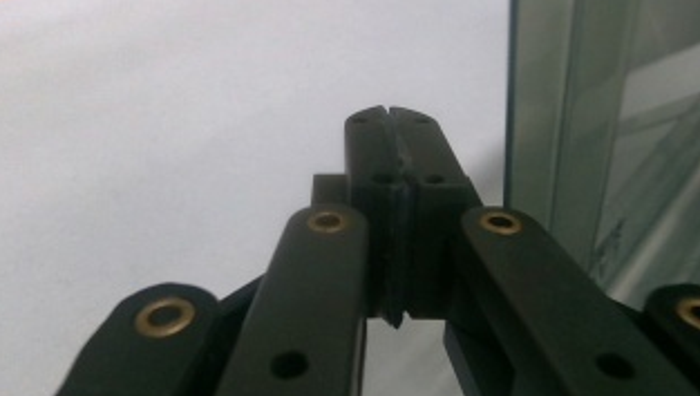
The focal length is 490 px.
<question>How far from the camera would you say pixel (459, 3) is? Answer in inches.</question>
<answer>9.0 in</answer>
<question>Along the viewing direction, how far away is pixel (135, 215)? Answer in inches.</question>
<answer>5.5 in</answer>
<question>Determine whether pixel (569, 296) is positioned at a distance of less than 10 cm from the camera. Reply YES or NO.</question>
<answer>YES</answer>
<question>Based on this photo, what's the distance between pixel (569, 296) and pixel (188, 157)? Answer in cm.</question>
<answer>12.3 cm</answer>
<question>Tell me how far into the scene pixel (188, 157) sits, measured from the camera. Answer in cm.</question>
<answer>15.4 cm</answer>
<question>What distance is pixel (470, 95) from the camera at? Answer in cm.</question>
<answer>20.2 cm</answer>
